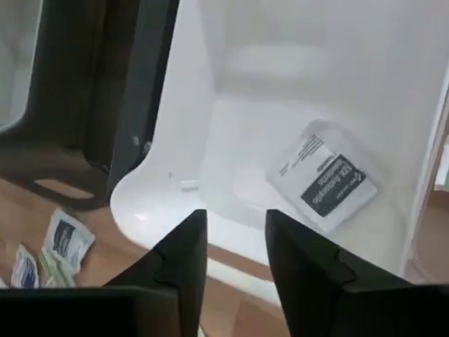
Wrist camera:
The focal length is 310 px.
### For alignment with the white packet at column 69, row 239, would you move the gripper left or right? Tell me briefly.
Left, no doubt.

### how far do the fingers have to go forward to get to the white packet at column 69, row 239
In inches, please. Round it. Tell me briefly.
About 6 inches, forward only.

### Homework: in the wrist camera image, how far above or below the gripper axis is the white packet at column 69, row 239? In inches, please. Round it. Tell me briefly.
Looks like 4 inches down.

